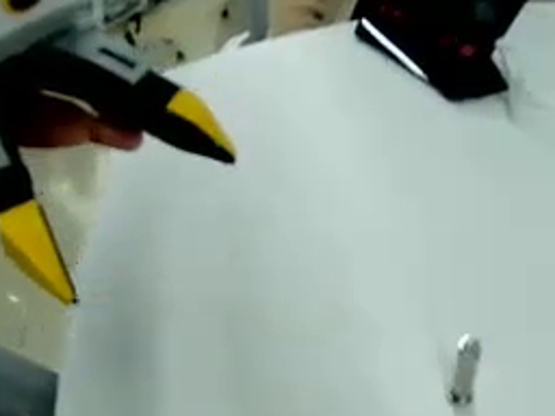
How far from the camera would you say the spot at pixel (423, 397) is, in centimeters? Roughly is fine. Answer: 22 centimeters
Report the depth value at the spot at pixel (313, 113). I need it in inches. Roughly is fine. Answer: 18 inches
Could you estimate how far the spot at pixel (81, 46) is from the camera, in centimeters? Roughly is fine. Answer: 22 centimeters
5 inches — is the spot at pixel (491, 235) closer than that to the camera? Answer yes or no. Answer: No
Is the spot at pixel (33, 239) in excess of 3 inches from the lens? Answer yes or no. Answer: Yes
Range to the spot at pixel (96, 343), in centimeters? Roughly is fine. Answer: 31 centimeters
